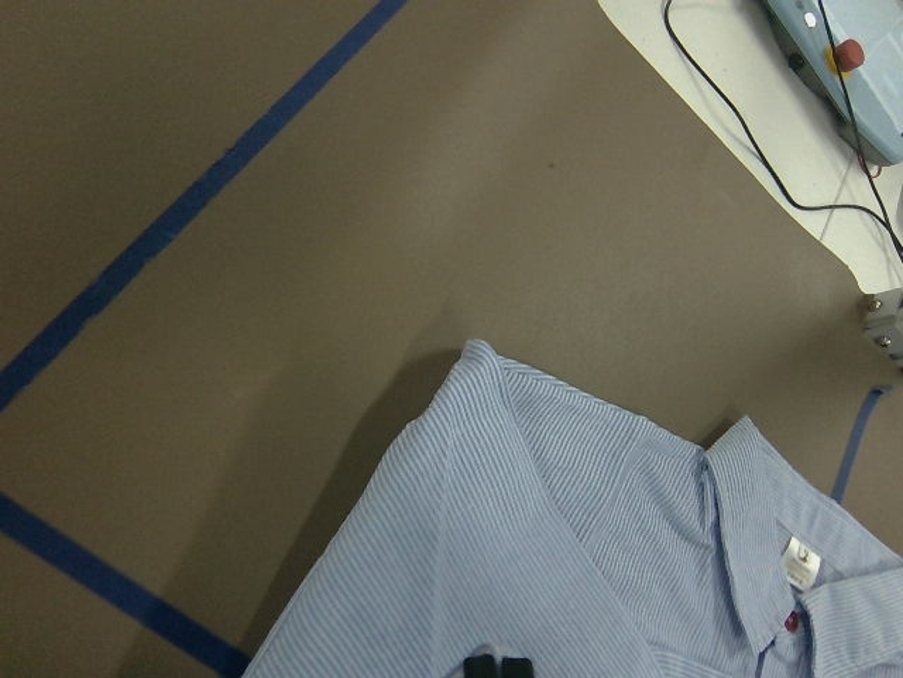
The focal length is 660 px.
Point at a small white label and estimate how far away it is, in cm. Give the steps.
Location: (800, 561)
Edge pixels: (788, 581), (811, 548)
Apparent size = √((811 − 788)² + (581 − 548)²) = 40 px
Actual size ≈ 2.5 cm
Depth = focal length × actual size ÷ apparent size = 660 × 2.5 ÷ 40 = 41.2 cm
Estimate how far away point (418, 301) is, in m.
0.314
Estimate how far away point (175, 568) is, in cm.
24.7
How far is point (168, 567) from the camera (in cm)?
24.6
